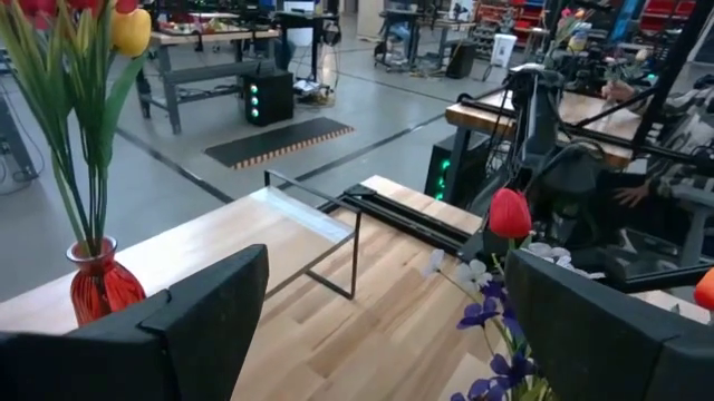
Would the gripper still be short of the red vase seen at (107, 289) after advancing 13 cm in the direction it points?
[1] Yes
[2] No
[1]
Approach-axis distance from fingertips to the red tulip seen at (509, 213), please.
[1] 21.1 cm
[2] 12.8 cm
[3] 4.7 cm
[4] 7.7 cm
[1]
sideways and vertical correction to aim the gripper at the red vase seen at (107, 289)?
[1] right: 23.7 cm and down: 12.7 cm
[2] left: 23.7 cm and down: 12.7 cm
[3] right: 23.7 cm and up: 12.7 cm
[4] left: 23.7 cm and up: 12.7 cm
[2]
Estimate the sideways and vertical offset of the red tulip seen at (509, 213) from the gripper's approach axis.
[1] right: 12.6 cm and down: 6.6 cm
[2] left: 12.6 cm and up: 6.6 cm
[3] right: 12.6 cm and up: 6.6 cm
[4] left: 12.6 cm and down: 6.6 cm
[1]
